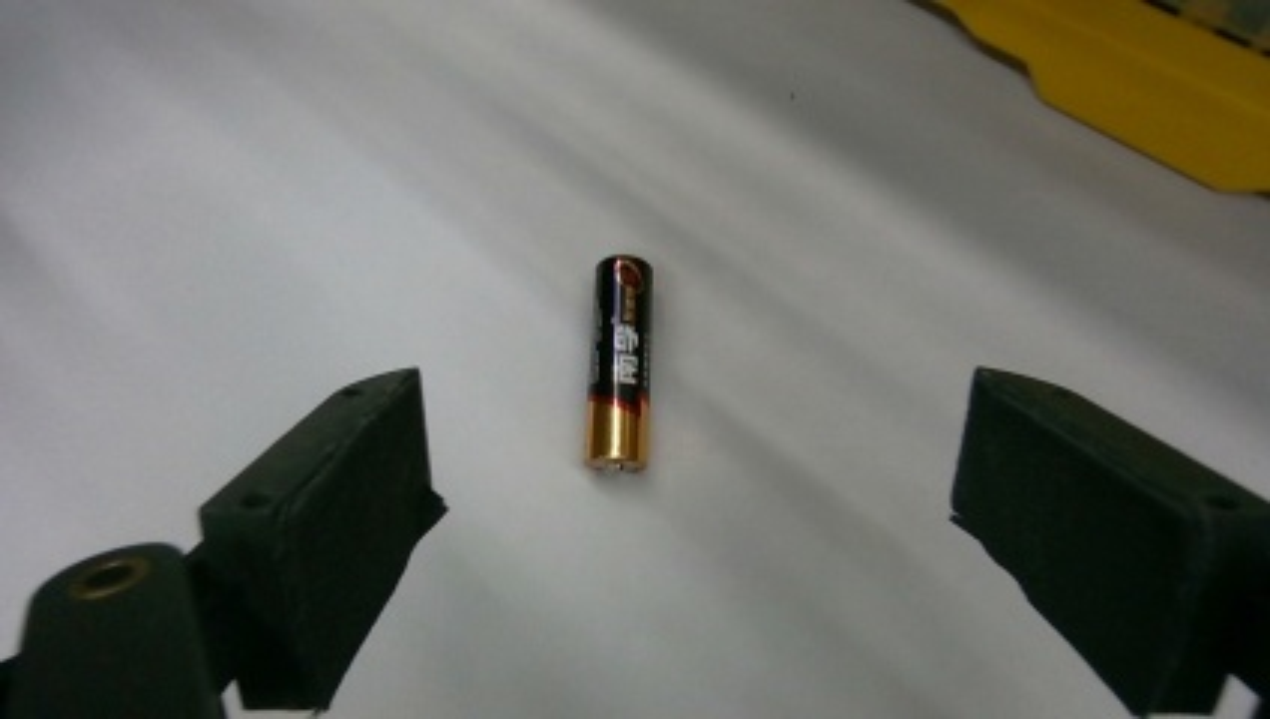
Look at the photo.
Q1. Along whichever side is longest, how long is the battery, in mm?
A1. Around 51 mm long.

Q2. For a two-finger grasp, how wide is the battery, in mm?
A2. roughly 13 mm

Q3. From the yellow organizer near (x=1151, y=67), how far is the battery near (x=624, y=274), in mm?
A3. The distance is about 132 mm.

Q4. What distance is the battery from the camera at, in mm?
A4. That's 154 mm.

